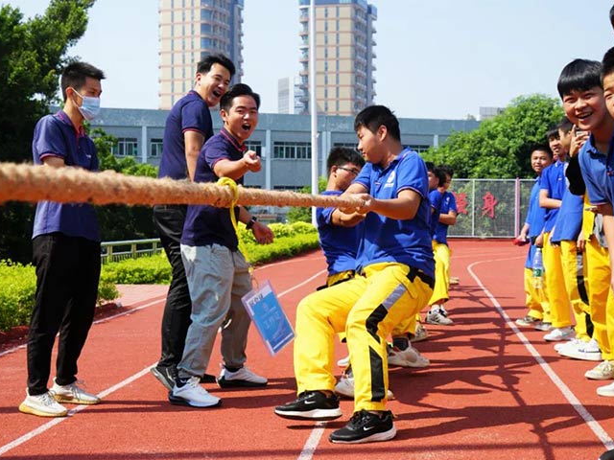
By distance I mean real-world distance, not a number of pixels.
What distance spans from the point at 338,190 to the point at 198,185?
293 cm

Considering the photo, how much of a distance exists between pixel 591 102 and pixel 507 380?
7.70ft

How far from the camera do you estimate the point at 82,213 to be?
490 centimetres

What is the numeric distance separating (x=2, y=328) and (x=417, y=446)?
550cm

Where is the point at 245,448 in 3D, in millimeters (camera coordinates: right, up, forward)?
(-332, -1169, 4087)

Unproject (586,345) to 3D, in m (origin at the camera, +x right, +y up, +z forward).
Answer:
(2.44, -1.01, 6.69)

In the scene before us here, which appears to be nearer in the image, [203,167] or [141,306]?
[203,167]

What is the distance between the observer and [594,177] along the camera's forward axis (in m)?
4.32

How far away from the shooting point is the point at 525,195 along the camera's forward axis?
30551 millimetres

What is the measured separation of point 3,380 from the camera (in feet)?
19.5

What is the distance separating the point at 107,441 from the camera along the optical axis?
4.23 m

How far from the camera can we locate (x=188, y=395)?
494 cm

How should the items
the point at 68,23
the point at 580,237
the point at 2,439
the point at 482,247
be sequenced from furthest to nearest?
the point at 482,247, the point at 68,23, the point at 580,237, the point at 2,439

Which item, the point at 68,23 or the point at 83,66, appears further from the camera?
the point at 68,23

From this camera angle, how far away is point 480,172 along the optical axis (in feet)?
114

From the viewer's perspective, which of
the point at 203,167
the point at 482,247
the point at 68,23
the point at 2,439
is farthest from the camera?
the point at 482,247

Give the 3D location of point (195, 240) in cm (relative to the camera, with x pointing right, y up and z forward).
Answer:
(-73, -7, 496)

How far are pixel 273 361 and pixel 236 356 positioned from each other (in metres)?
1.18

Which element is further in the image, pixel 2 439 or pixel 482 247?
pixel 482 247

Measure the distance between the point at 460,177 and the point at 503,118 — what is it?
346 cm

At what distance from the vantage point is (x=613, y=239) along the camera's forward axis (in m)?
4.18

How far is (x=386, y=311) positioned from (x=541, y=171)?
4397 millimetres

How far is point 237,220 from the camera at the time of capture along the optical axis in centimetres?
506
